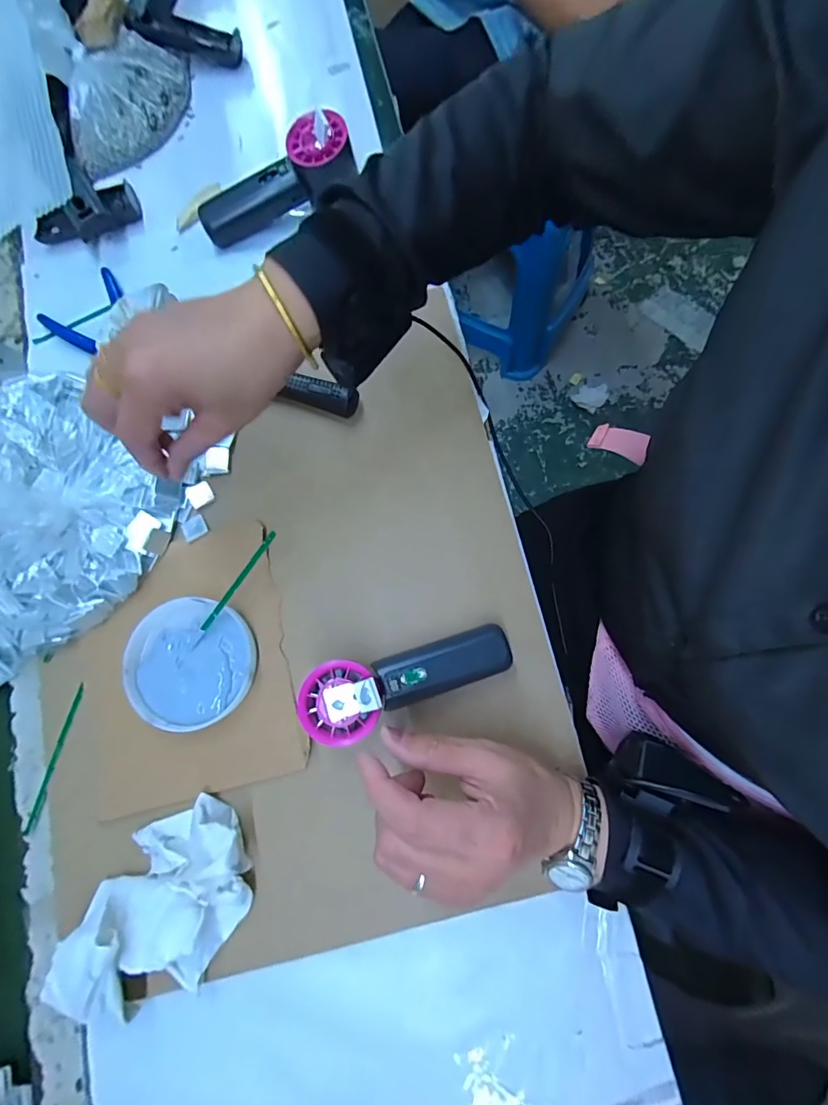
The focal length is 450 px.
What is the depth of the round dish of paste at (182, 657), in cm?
36.5
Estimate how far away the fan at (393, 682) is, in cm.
33.6
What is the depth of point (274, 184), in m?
0.408
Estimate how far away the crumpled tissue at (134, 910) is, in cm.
31.7
